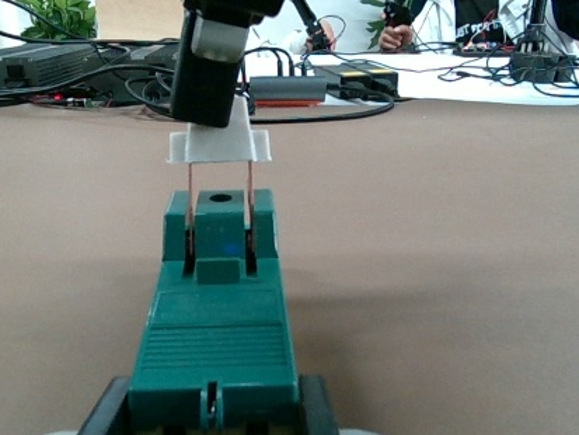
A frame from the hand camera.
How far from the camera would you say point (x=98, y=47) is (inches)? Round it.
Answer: 30
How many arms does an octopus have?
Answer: An octopus has eight arms.
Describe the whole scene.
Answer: A green plastic device with two copper-coloured blades and a pale grey piece at its top sits in the foreground over a plain brown surface. A black robotic-looking part reaches down to the pale piece from above. Behind them are tangled black cables, electronic boxes, some green leaves and part of a person.
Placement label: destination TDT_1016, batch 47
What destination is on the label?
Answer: The destination on the label is TDT_1016.
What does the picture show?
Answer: It shows a green device with copper-coloured blades being met by a black mechanical part above a brown surface, with cables and electronics behind.
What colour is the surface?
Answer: Brown
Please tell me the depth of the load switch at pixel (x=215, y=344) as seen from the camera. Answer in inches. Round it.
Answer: 6
